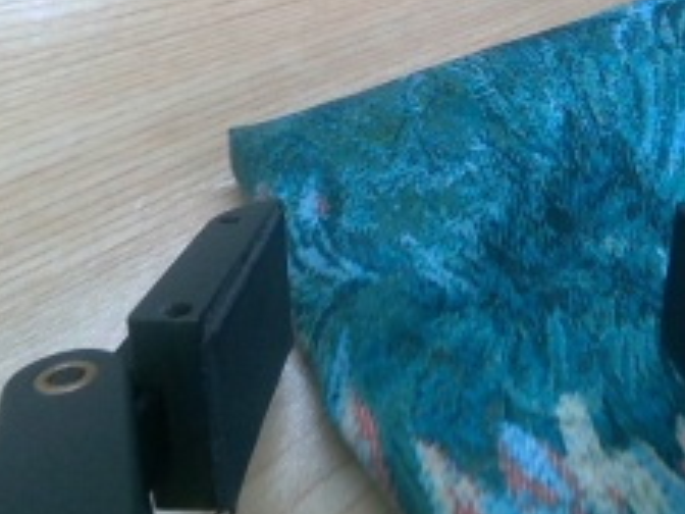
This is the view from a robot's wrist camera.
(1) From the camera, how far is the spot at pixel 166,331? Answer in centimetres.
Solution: I'd estimate 7.0 centimetres.
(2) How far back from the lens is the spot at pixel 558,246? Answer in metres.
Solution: It's roughly 0.122 metres from the lens.
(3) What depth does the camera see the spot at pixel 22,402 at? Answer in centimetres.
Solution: 6.7 centimetres or so.
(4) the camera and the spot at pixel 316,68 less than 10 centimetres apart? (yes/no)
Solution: no
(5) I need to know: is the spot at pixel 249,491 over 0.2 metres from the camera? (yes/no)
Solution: no
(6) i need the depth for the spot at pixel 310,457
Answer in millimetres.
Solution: Close to 113 millimetres.
